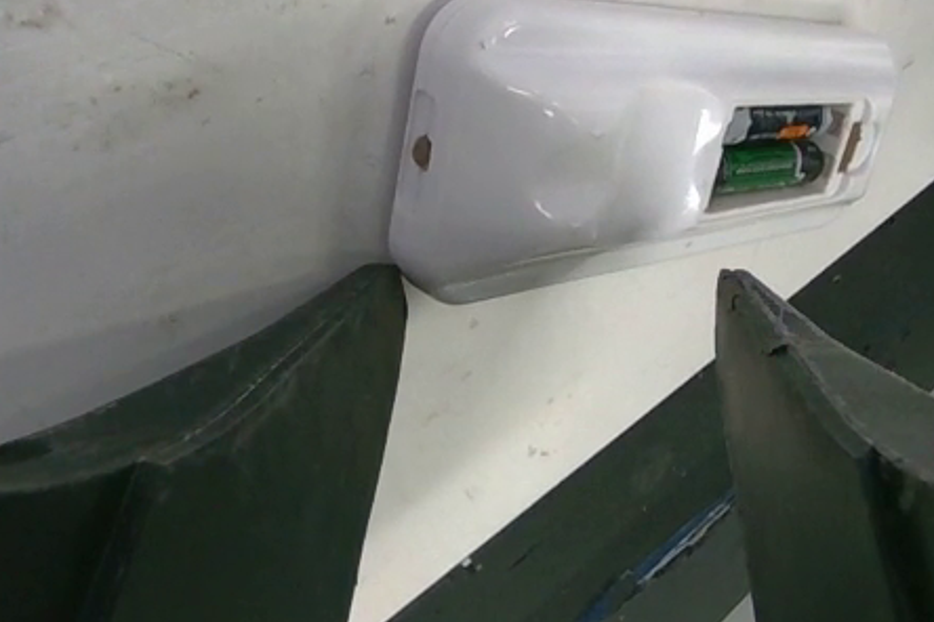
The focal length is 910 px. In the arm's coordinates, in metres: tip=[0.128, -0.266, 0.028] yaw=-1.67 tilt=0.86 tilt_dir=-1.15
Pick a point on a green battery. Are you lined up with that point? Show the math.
Green battery: at (773, 162)
Spot straight below the gripper: (540, 274)
Offset right in the picture ≈ 0.063 m
Offset up in the picture ≈ -0.001 m
Picture right, in the arm's axes = (cos(yaw), sin(yaw)) = (cos(-1.67), sin(-1.67)) = (-0.099, -0.995)
Picture up, in the arm's axes = (-sin(yaw), cos(yaw)) = (0.995, -0.099)
Move = offset right × picture right + offset up × picture up = 0.063 × (-0.099, -0.995) + (-0.001) × (0.995, -0.099) = (-0.007, -0.063) m
Target = tip + move = (0.128, -0.266) + (-0.007, -0.063) = (0.121, -0.329) m
Length of the move = √((-0.007)² + (-0.063)²) = 0.063 m
Lined up (within 0.02 m)? 0.063 ≥ 0.02, so no
